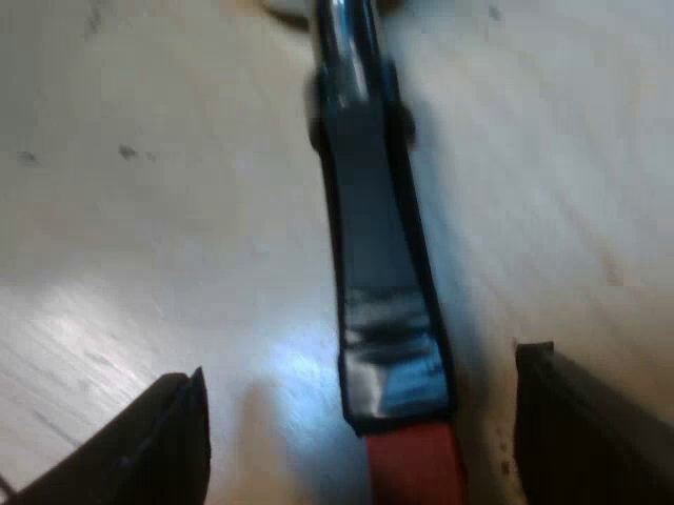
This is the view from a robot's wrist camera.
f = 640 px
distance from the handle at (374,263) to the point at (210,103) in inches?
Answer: About 2.8 inches apart.
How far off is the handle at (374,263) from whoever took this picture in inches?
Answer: Looks like 5.6 inches.
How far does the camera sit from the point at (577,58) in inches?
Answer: Roughly 7.0 inches from the viewpoint.
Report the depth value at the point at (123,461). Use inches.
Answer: About 3.1 inches from the camera.
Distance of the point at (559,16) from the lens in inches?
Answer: Approximately 7.1 inches.
